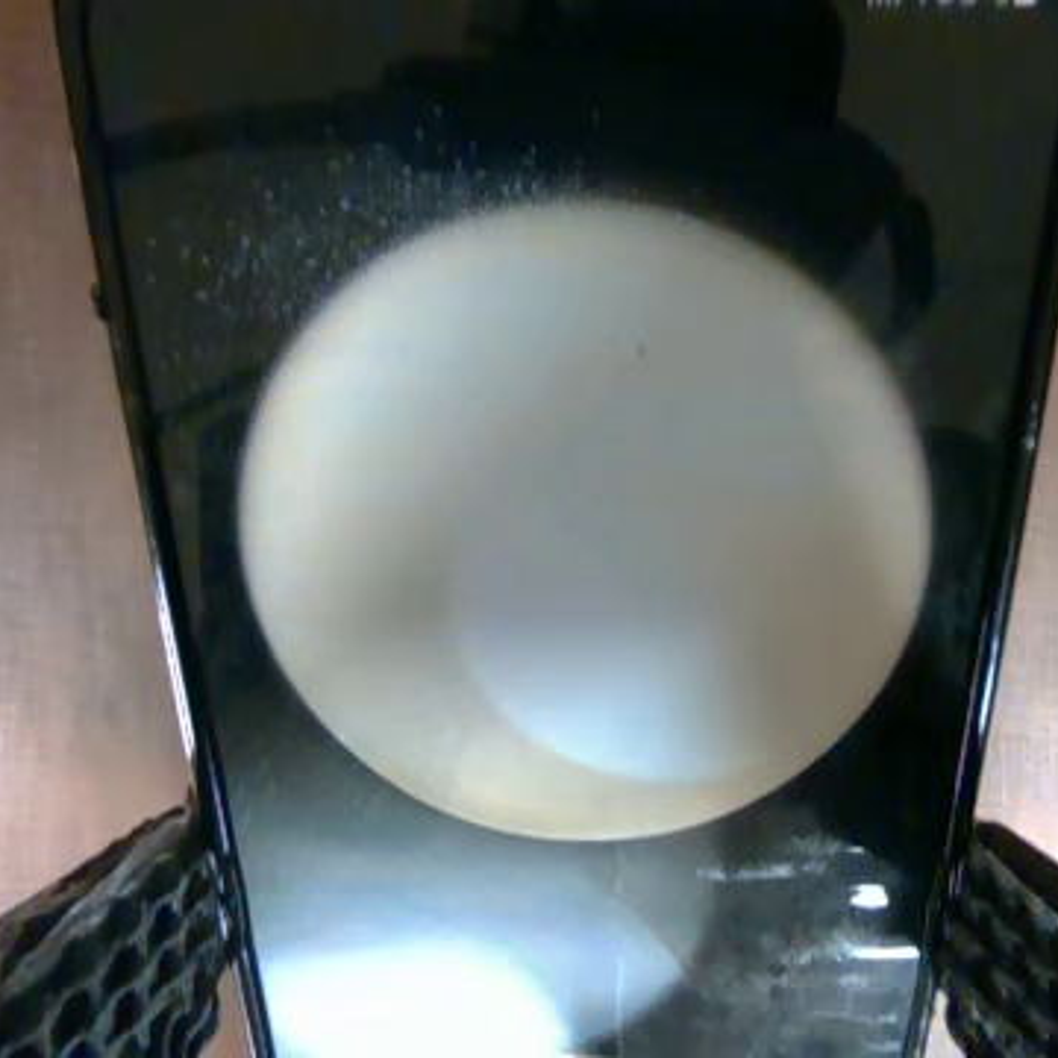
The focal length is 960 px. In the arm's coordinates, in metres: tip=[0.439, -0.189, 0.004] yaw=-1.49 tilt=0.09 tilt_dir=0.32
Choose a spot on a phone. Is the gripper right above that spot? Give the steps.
Phone: pixel (859, 127)
Spot straight below the gripper: (593, 868)
Offset right in the picture ≈ 0.020 m
Offset up in the picture ≈ 0.068 m
Picture right, in the arm's axes = (cos(yaw), sin(yaw)) = (cos(-1.49), sin(-1.49)) = (0.081, -0.997)
Picture up, in the arm's axes = (-sin(yaw), cos(yaw)) = (0.997, 0.081)
Move = offset right × picture right + offset up × picture up = 0.020 × (0.081, -0.997) + 0.068 × (0.997, 0.081) = (0.069, -0.014) m
Target = tip + move = (0.439, -0.189) + (0.069, -0.014) = (0.508, -0.203) m
Length of the move = √(0.069² + (-0.014)²) = 0.070 m
Lined up (within 0.02 m)? 0.070 ≥ 0.02, so no
